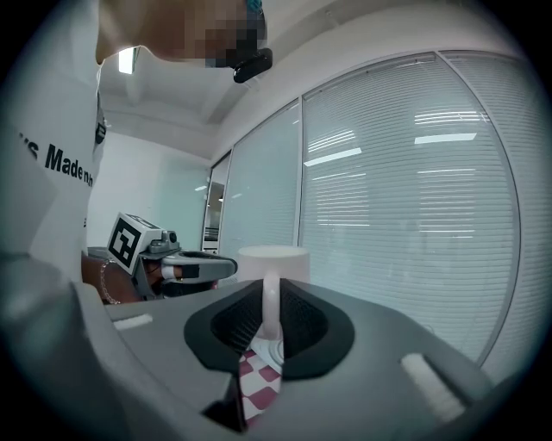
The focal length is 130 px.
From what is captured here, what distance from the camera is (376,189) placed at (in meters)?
0.50

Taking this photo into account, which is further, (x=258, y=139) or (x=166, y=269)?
(x=258, y=139)

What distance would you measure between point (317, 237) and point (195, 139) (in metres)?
3.12

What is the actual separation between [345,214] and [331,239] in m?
0.14

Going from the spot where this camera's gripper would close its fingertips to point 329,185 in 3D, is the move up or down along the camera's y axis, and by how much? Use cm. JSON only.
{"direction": "up", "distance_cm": 23.0}

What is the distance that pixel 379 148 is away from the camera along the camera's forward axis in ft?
1.61

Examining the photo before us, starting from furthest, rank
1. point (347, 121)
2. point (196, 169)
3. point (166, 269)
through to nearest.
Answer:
point (196, 169) → point (347, 121) → point (166, 269)

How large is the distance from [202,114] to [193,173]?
4.657 feet

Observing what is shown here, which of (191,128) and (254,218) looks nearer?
(254,218)

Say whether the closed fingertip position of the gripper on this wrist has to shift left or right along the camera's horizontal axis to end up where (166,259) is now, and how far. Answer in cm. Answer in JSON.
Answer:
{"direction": "left", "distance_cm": 15.0}

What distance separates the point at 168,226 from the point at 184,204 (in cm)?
50.7

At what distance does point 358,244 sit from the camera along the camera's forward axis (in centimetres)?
53.1

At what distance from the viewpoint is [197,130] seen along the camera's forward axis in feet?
7.54

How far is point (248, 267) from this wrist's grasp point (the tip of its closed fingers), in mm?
21

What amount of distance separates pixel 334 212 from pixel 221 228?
4.643 feet

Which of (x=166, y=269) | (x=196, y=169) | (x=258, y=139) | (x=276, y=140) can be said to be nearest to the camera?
(x=166, y=269)

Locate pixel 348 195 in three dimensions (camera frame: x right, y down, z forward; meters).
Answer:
(0.355, -0.115, 0.592)

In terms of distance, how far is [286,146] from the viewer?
0.93m

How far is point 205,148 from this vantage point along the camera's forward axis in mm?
2410

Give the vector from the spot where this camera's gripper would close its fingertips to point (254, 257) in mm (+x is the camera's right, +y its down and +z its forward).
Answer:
(-12, -18, 6)

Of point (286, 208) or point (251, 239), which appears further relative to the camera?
point (251, 239)

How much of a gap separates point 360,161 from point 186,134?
10.514 feet

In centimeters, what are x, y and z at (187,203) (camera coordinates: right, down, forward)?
(-168.2, -27.6, 218.3)

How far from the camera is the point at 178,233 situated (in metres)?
2.08

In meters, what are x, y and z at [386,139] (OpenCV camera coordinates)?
(0.542, -0.389, 0.464)

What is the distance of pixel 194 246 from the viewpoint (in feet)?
7.32

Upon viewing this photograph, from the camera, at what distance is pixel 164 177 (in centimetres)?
192.7
